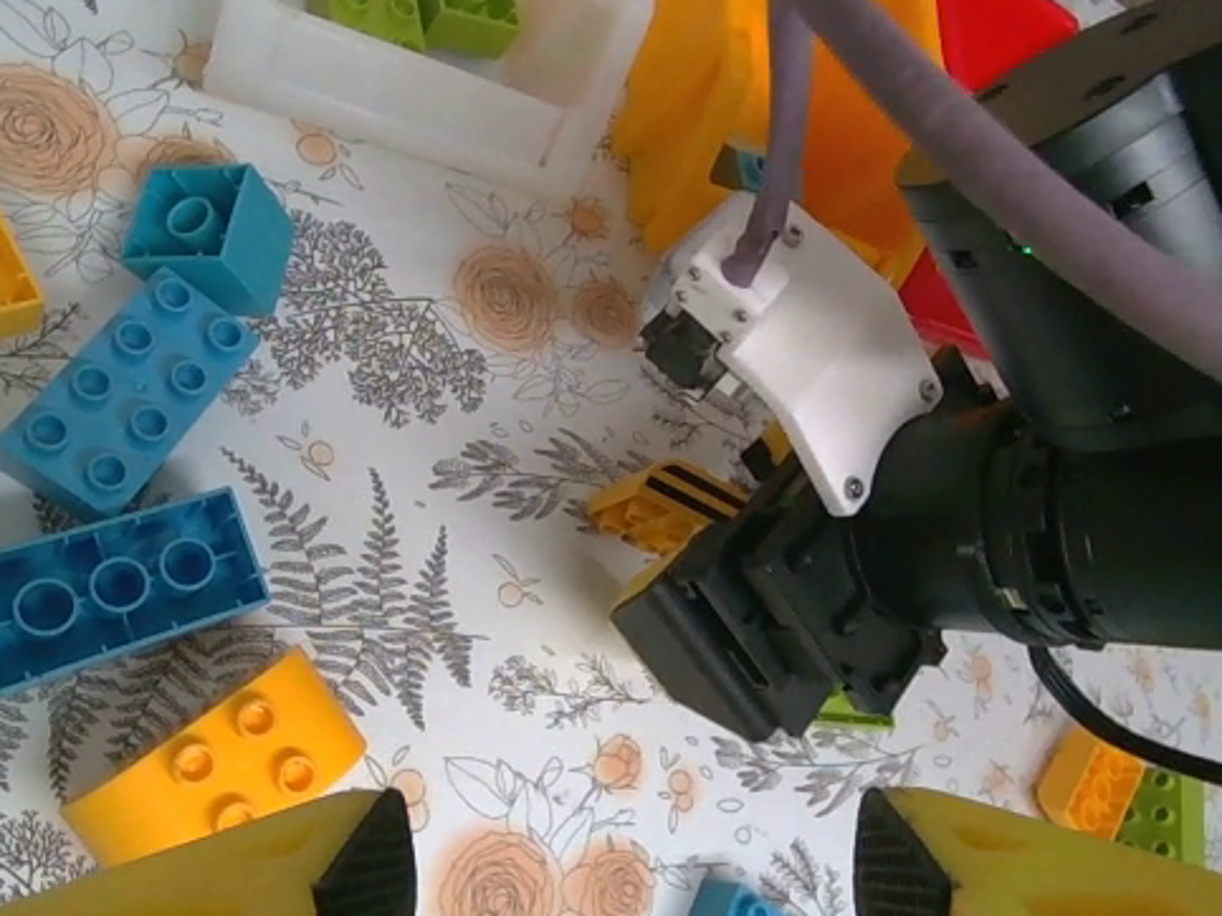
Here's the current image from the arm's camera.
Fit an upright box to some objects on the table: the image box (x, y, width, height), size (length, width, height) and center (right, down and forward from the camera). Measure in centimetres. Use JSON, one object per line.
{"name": "blue toy brick", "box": [124, 164, 169, 152], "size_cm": [4.0, 3.7, 3.1], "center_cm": [-11.1, -6.1, 27.5]}

